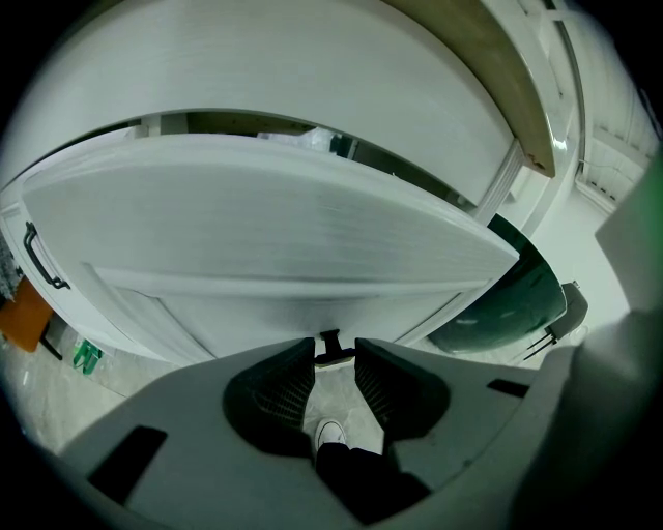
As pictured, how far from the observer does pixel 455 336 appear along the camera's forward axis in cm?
65.4

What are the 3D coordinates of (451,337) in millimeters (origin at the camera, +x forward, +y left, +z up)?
(671, -626, -393)

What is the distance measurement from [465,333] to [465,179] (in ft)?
2.805

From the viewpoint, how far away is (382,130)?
2.90 inches

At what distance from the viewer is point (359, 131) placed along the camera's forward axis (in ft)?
0.238

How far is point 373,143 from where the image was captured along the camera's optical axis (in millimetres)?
78

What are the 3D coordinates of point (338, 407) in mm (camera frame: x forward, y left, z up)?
(471, -18, -545)

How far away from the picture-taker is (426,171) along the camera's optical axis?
9.6 cm

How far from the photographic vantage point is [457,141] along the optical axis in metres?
0.080

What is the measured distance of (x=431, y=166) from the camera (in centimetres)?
9.4

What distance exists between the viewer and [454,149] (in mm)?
85

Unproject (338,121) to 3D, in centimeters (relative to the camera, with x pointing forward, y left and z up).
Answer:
(6.7, -0.3, 7.7)

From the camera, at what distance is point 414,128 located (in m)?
0.074
